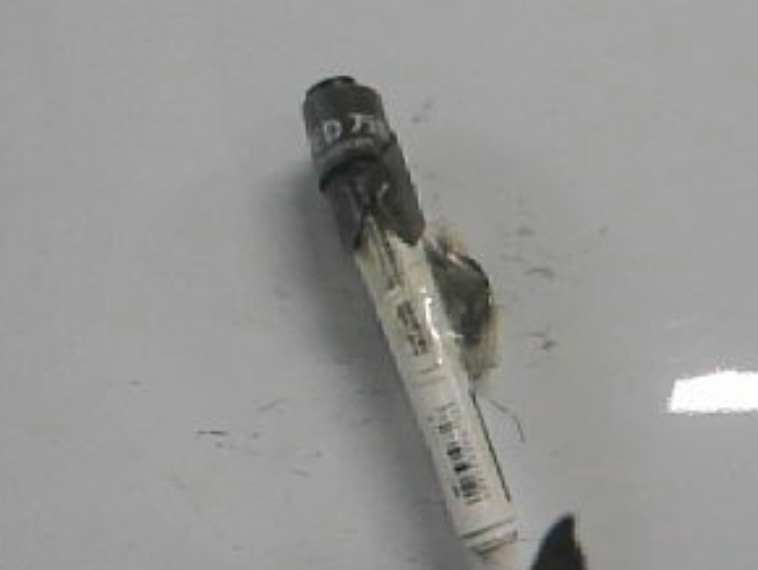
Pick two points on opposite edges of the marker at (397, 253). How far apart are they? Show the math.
Physical span ≈ 12.3 cm
Opposite edges: (328, 78), (517, 558)
Span in pixels = √((517 − 328)² + (558 − 78)²) = 516 px
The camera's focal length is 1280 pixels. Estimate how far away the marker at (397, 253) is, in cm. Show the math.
Distance = focal length × physical span ÷ span in pixels = 1280 × 12.3 ÷ 516 = 30.5 cm
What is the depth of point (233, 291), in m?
0.327
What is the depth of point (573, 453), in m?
0.322
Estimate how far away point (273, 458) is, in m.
0.324
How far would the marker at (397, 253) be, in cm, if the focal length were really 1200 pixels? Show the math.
Distance = focal length × physical span ÷ span in pixels = 1200 × 12.3 ÷ 516 = 28.6 cm
